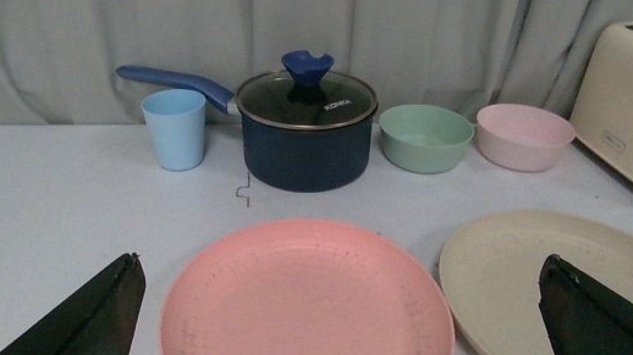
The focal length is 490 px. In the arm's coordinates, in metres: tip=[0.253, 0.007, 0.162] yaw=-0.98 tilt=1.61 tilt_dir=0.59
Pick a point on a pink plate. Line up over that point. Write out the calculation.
Pink plate: at (304, 339)
Spot straight below the gripper: below the image
Gap right in the image: about 0.011 m
Gap up in the image: about 0.202 m
Image right, in the arm's axes = (cos(yaw), sin(yaw)) = (cos(-0.98), sin(-0.98)) = (0.557, -0.830)
Image up, in the arm's axes = (-sin(yaw), cos(yaw)) = (0.830, 0.557)
Move = gap right * image right + gap up * image up = 0.011 * (0.557, -0.830) + 0.202 * (0.830, 0.557) = (0.174, 0.103) m
New position = tip + move = (0.253, 0.007) + (0.174, 0.103) = (0.427, 0.110) m
Distance to move = sqrt(0.174^2 + 0.103^2) = 0.202 m
Lined up already (within 0.02 m)? 0.202 >= 0.02, so no
